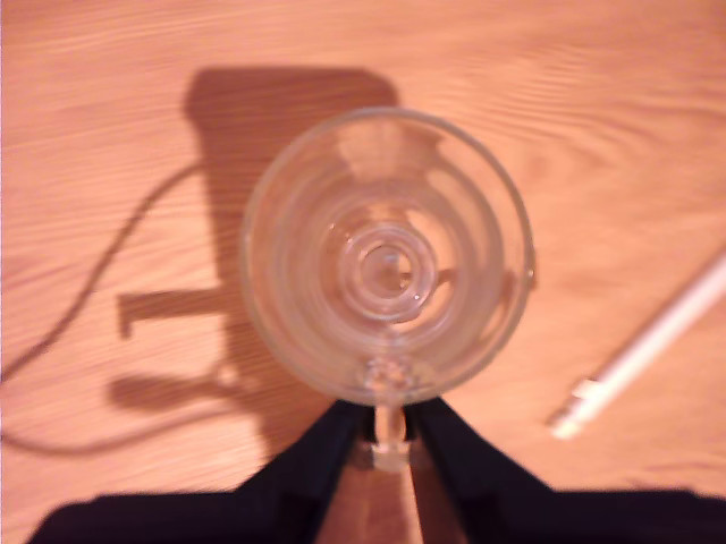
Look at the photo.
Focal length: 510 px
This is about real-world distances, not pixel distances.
A straight line from the spot at column 187, row 356 to the spot at column 207, row 387 would be 1.6cm long.
Measured point to point, the spot at column 698, row 132 and the spot at column 465, row 79 are 12.3cm apart.
The distance of the spot at column 178, row 56 from the spot at column 471, row 402 is about 21.2cm.
Relative to the camera, the spot at column 471, row 402 sits at a depth of 24.6cm.
